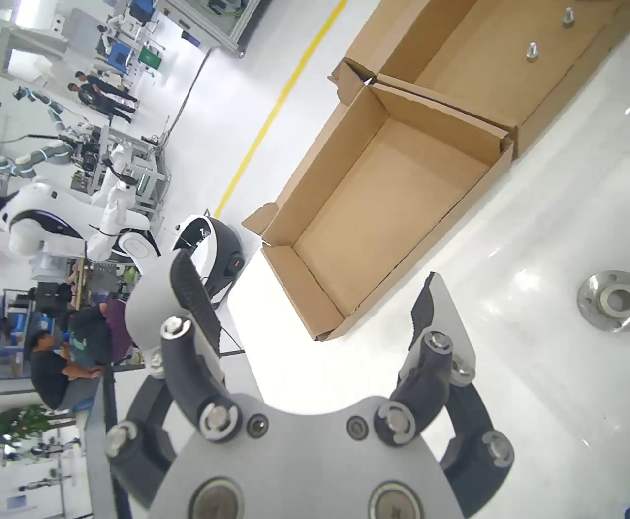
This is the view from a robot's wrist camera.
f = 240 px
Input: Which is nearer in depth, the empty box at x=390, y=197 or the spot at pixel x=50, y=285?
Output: empty box at x=390, y=197
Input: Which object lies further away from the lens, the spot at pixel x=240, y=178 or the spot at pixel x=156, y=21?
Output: spot at pixel x=156, y=21
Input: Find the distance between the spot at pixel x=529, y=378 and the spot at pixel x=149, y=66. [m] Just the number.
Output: 6.58
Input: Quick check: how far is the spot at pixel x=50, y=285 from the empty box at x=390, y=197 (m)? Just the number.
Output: 4.03
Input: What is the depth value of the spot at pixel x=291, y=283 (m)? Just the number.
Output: 0.40
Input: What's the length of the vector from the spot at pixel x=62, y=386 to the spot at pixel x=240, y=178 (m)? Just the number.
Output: 2.80
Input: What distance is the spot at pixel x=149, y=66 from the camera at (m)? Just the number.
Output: 4.29
